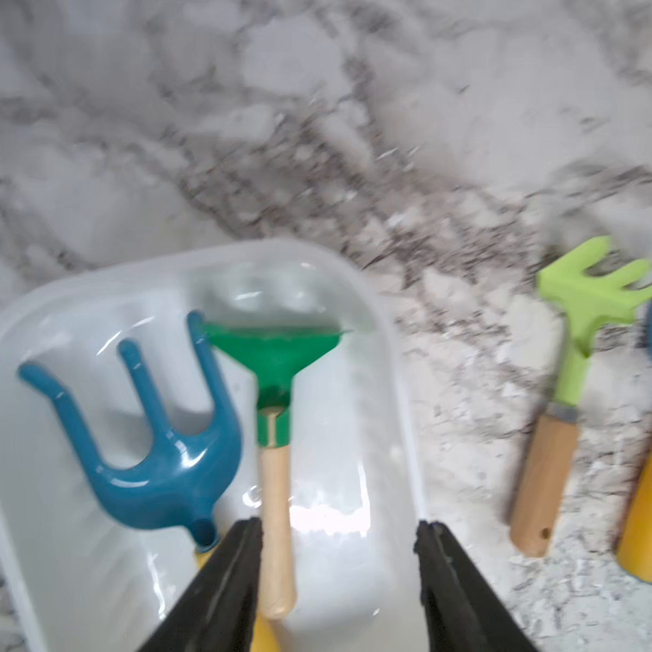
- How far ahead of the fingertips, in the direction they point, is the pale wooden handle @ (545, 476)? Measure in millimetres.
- around 99 mm
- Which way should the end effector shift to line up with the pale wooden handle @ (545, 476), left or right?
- right
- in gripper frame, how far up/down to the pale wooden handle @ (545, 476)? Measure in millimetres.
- down by 86 mm
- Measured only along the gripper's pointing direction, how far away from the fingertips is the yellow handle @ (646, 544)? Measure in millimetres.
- around 93 mm
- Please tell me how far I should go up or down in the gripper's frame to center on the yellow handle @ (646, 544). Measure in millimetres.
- down by 139 mm
